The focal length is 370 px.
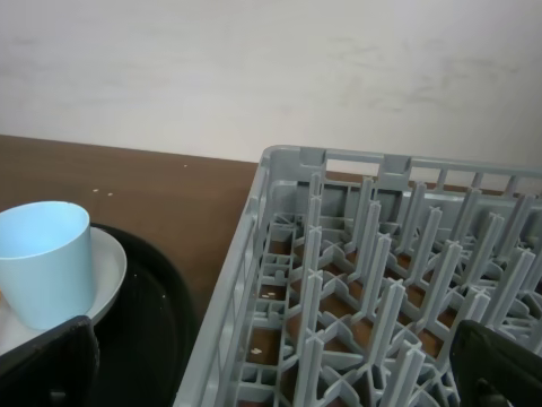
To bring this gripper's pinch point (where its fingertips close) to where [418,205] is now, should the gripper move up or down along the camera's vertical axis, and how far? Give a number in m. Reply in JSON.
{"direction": "up", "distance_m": 0.033}

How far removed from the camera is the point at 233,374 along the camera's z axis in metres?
0.237

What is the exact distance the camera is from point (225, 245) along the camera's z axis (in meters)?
0.427

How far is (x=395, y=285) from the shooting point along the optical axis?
0.234m

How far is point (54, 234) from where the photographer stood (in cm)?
31.1

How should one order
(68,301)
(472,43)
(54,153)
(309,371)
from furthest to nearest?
(54,153) > (472,43) > (68,301) > (309,371)

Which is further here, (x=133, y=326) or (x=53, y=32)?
(x=53, y=32)

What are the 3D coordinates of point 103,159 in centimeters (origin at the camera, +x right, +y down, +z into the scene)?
(-28.6, -7.4, 62.1)

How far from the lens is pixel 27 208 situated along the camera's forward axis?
29.6 cm

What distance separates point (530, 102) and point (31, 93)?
0.819m

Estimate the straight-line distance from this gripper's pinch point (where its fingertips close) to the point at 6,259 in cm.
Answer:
22.9

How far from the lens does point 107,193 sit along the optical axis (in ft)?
1.702

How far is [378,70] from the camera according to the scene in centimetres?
54.4

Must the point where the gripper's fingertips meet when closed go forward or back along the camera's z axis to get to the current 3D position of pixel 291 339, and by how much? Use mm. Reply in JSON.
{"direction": "forward", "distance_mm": 194}

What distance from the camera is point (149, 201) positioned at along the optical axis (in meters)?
0.506

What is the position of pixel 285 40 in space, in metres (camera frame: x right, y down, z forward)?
(0.021, -0.243, 0.543)

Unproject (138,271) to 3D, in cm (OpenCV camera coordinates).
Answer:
(-13.3, 6.8, 36.6)

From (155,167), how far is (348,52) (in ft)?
1.156

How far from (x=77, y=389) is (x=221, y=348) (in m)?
0.129

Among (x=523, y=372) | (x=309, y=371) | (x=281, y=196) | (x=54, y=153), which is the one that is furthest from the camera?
(x=54, y=153)

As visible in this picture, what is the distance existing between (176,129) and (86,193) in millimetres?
195

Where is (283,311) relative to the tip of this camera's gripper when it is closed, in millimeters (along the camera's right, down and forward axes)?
(12, 59, 225)

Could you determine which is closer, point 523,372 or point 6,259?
point 523,372

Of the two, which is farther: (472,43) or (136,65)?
(136,65)

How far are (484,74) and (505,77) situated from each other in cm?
2.8

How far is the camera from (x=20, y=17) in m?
0.588

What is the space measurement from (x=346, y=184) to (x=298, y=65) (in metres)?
0.222
